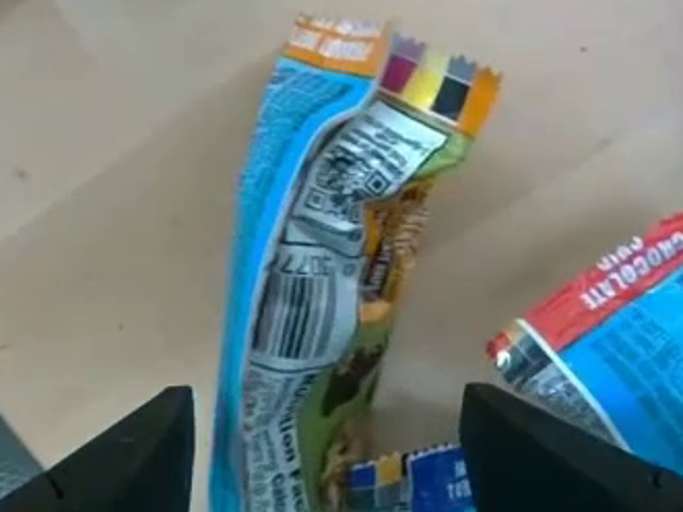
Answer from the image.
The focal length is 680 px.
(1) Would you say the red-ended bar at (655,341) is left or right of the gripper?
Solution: It's right for the red-ended bar at (655,341).
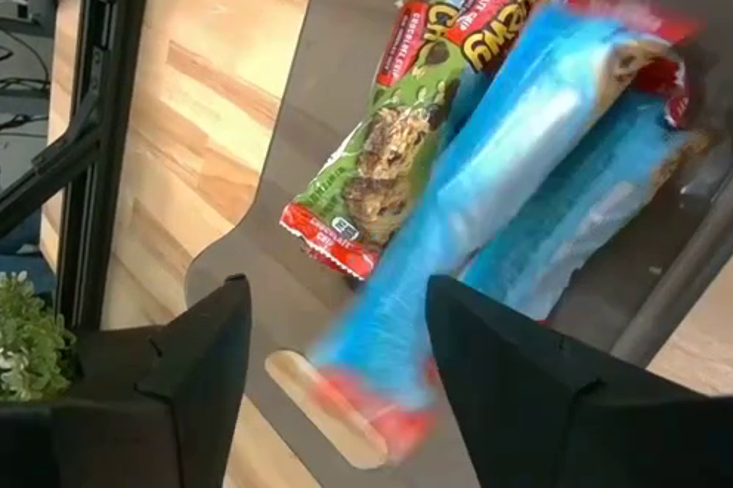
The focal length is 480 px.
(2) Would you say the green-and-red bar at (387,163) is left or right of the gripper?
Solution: It's right for the green-and-red bar at (387,163).
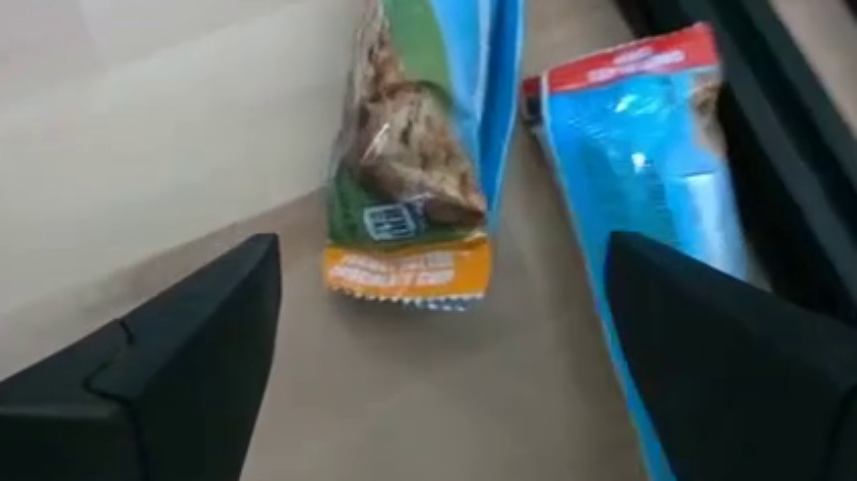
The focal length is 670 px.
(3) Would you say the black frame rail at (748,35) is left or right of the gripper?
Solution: It's right for the black frame rail at (748,35).
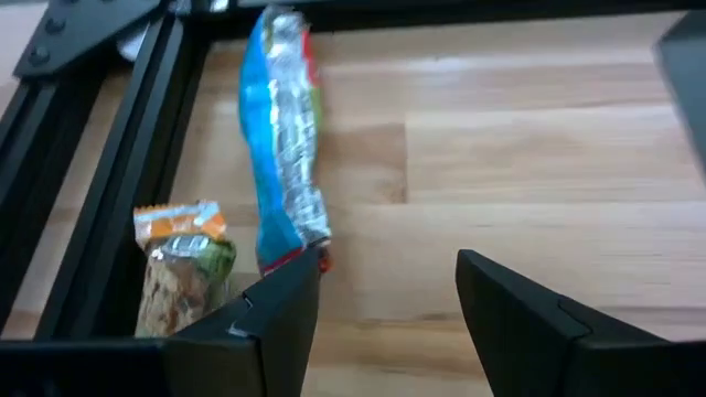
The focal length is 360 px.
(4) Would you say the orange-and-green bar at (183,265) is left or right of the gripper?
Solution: It's left for the orange-and-green bar at (183,265).
